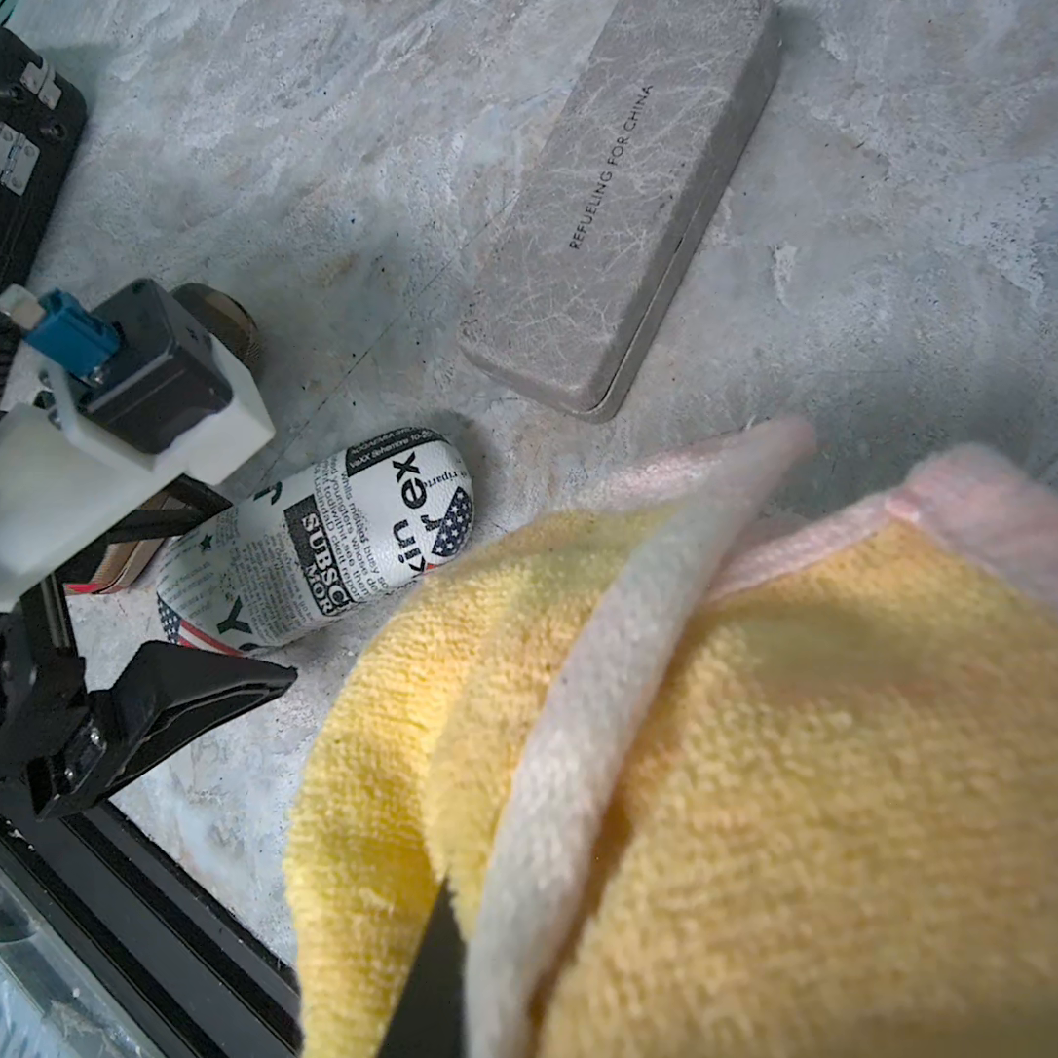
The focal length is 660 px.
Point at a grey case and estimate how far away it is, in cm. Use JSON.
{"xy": [587, 263], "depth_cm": 25.4}
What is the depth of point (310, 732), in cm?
29.2
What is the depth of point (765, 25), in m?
0.250
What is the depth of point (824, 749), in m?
0.074
